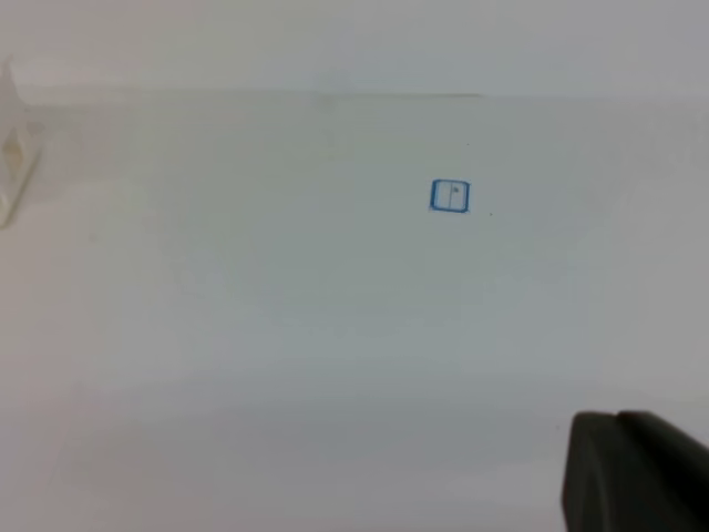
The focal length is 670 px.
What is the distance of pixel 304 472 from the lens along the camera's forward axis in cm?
23.7

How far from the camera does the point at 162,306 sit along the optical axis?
0.956ft

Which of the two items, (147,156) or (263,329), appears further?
(147,156)

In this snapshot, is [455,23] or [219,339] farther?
[455,23]

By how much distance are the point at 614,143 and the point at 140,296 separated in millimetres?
302

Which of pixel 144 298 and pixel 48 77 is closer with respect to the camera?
pixel 144 298

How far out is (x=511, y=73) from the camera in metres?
0.448

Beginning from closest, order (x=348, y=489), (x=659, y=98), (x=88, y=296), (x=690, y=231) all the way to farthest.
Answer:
(x=348, y=489), (x=88, y=296), (x=690, y=231), (x=659, y=98)

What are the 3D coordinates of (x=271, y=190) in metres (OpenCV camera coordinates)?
(-0.038, -0.051, 0.360)

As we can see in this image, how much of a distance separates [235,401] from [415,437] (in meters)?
0.069

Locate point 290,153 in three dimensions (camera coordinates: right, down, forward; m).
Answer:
(-0.030, -0.076, 0.389)

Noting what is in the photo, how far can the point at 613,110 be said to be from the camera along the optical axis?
0.453 metres

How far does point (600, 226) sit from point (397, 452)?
0.186 meters

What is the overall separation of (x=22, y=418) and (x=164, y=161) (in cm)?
17.4

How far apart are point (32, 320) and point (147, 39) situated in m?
0.221

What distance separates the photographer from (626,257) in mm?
340

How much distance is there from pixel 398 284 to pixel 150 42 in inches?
9.36

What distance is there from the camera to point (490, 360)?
0.282 metres

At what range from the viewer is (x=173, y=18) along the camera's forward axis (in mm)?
417

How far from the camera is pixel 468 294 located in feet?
1.021

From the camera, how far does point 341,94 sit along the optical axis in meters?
0.447

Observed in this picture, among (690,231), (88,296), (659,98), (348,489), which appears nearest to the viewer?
(348,489)

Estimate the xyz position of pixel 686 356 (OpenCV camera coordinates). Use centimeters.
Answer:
(14.9, 3.0, 29.4)
